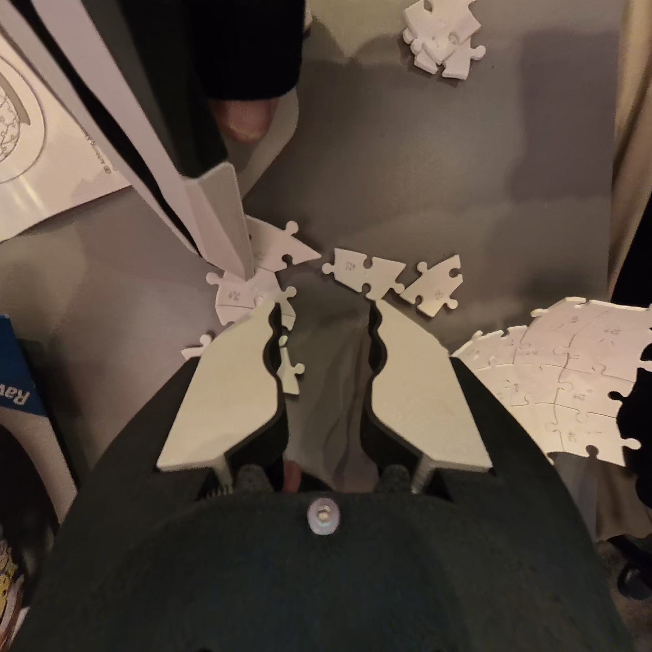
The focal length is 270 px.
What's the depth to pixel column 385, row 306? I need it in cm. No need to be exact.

12 centimeters

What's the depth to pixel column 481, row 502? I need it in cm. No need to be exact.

5 centimeters

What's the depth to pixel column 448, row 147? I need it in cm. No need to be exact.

15 centimeters

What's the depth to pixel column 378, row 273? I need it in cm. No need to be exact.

15 centimeters

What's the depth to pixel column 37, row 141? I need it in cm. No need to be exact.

12 centimeters

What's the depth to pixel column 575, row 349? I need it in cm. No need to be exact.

16 centimeters

